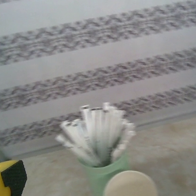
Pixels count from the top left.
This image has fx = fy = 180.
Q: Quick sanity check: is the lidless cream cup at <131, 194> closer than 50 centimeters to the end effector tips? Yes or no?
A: yes
